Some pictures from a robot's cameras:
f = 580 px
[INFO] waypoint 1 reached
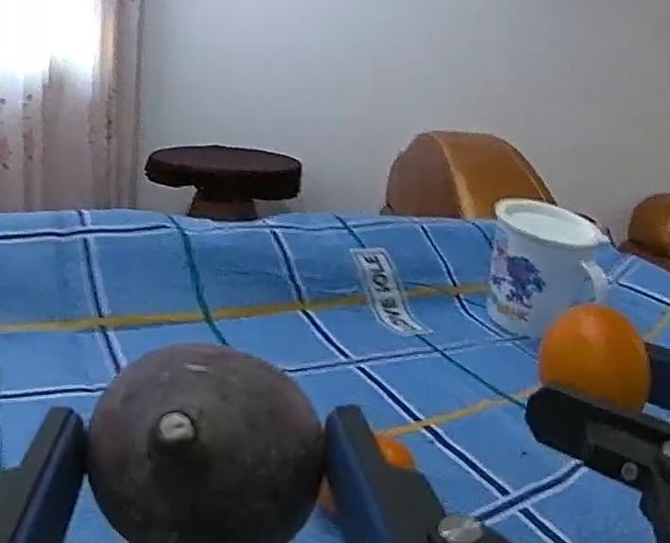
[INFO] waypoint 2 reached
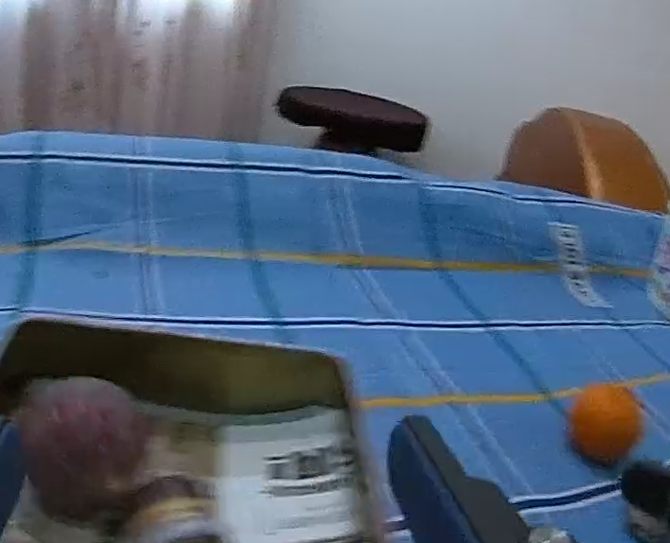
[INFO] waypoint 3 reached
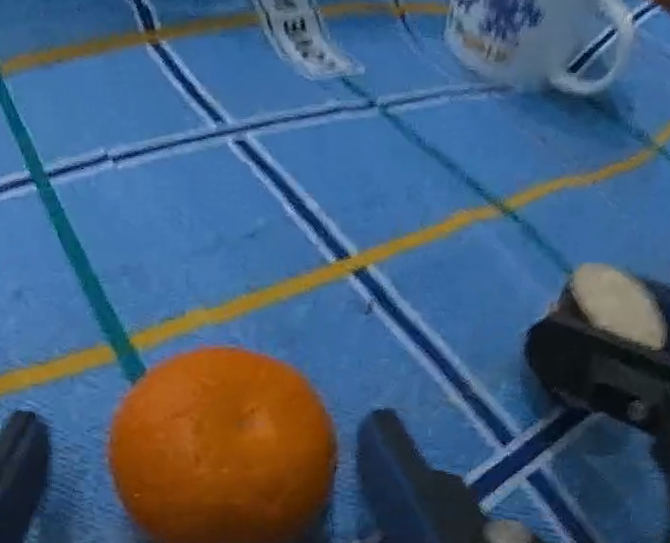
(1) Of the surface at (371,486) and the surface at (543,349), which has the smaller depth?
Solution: The surface at (371,486).
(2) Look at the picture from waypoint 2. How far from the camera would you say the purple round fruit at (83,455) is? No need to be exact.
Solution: 0.2 metres.
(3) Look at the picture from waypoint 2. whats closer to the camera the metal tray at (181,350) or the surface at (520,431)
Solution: The metal tray at (181,350).
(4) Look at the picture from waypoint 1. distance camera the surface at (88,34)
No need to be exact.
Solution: 1.9 metres.
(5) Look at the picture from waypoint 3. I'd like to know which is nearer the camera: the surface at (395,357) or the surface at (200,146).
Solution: The surface at (395,357).
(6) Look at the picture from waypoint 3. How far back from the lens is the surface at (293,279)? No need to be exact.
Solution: 0.2 metres.
